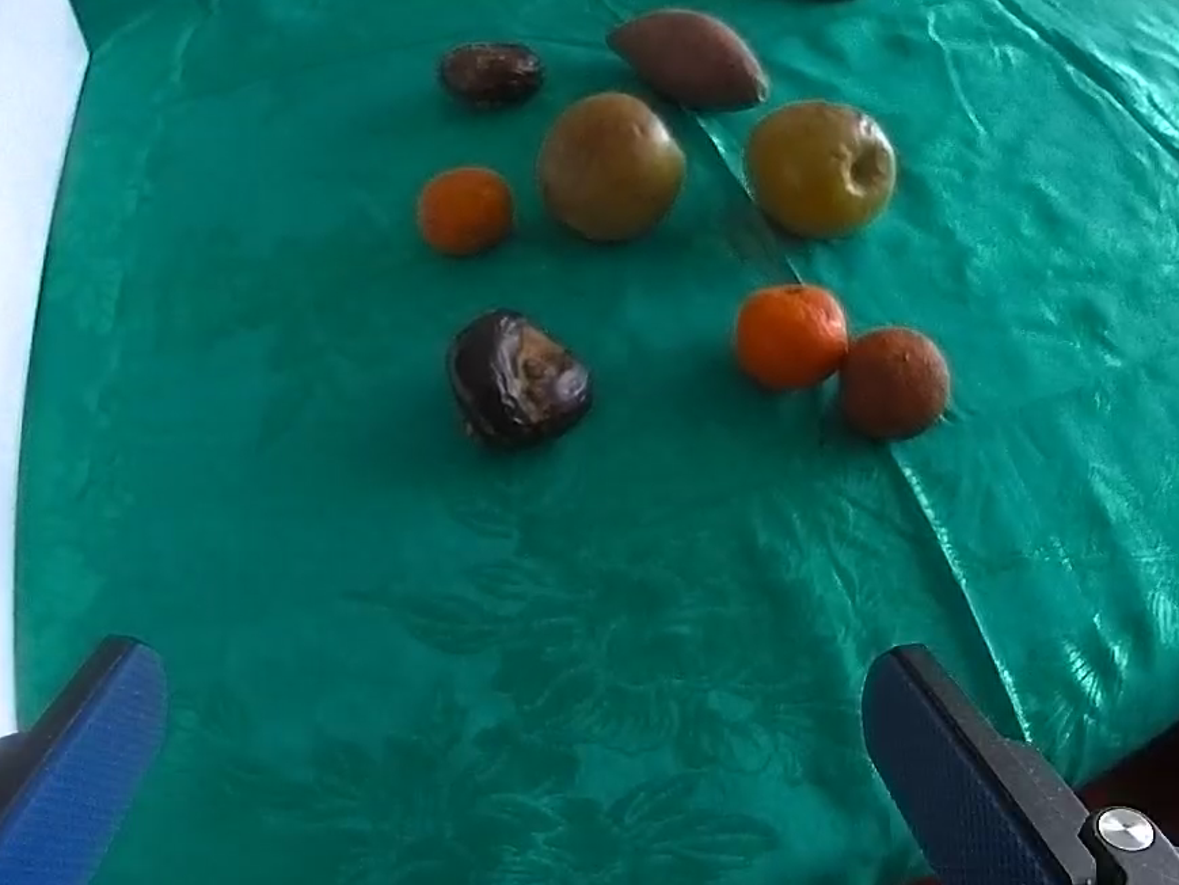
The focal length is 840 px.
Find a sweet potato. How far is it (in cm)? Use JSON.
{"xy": [685, 57], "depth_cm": 31.3}
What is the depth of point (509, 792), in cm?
17.6
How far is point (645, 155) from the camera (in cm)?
25.6
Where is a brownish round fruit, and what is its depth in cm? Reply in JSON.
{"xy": [892, 382], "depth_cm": 20.7}
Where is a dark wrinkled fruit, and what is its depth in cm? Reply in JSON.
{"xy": [517, 378], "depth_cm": 22.0}
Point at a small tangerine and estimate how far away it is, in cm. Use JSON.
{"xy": [466, 208], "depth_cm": 27.6}
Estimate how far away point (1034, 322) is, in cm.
24.5
